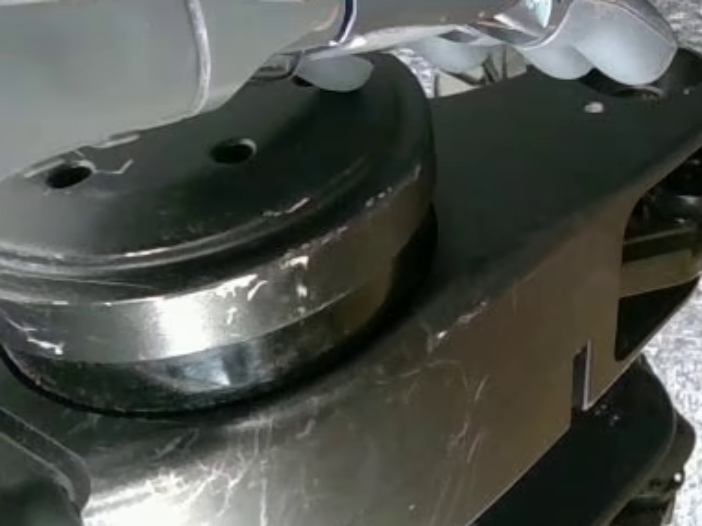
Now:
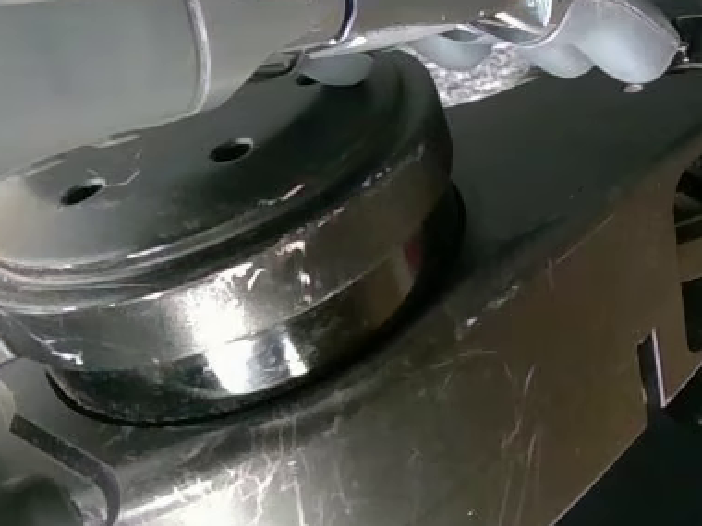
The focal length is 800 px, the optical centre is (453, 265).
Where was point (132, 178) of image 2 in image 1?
[125, 167]
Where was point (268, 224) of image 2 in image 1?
[272, 235]
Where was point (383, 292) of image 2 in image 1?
[363, 302]
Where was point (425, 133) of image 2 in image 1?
[421, 151]
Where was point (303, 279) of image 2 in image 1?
[301, 292]
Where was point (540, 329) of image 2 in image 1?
[497, 341]
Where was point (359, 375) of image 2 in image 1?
[336, 382]
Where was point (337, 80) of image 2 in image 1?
[334, 85]
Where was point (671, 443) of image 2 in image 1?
[571, 433]
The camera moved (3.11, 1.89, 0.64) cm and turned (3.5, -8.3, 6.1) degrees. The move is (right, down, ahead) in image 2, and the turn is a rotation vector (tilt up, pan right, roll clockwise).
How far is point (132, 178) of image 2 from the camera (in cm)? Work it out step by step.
Match in image 1: (125, 167)
Lens distortion: small
With the camera's turn undone = (125, 167) rotated by (-3.5, 8.3, -6.1) degrees = (249, 247)
Parallax in x = 249 − 132 = 117 px
Pixels from centre = 249 − 453 = -204 px
Depth = (focal length × move right − pixels from centre × move ahead) / parallax = (800 × 3.11 − (-204) × 0.64) / 117 = (2488 − (-130.56)) / 117 = 2618.56 / 117 = 22.4 cm
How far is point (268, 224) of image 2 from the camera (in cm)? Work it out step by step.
Match in image 1: (272, 235)
Lens distortion: small
With the camera's turn undone = (272, 235) rotated by (-3.5, 8.3, -6.1) degrees = (391, 297)
Parallax in x = 391 − 268 = 123 px
Pixels from centre = 391 − 453 = -62 px
Depth = (focal length × move right − pixels from centre × move ahead) / parallax = (800 × 3.11 − (-62) × 0.64) / 123 = (2488 − (-39.68)) / 123 = 2527.68 / 123 = 20.6 cm
